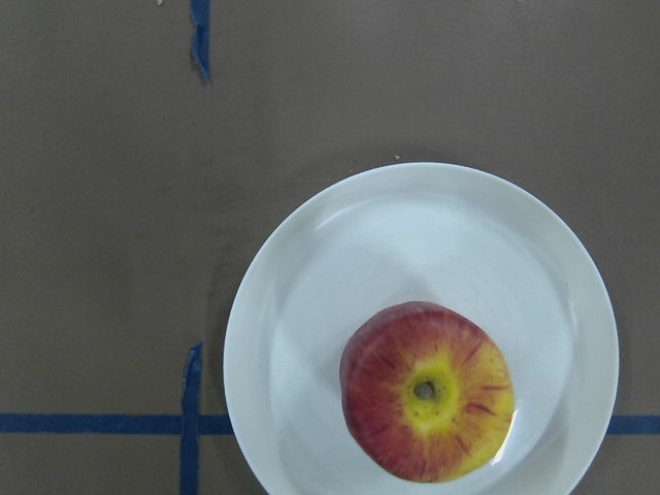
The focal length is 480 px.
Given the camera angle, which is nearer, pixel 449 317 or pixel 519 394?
pixel 449 317

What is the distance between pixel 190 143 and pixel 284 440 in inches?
5.97

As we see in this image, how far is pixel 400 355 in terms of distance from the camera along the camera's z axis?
179 mm

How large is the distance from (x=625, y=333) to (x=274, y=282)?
0.588 feet

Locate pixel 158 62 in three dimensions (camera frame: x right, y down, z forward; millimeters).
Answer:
(-85, -92, 235)

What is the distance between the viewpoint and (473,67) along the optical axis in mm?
241

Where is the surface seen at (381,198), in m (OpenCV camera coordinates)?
(0.024, -0.024, 0.229)

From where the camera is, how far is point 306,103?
23.8cm

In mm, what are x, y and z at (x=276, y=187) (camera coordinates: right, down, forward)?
(-26, -31, 238)

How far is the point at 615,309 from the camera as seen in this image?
243 mm

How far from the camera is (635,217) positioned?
0.243 metres

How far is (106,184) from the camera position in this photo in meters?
0.235

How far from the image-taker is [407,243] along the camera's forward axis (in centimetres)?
23.3

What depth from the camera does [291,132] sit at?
238mm

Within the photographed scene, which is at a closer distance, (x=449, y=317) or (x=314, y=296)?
(x=449, y=317)

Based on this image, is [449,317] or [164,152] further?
[164,152]

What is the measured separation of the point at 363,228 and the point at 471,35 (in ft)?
0.369

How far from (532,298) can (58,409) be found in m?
0.240

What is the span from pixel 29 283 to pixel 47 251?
0.018 metres

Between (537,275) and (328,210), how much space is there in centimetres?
10.7

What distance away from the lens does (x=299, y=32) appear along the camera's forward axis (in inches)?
9.36
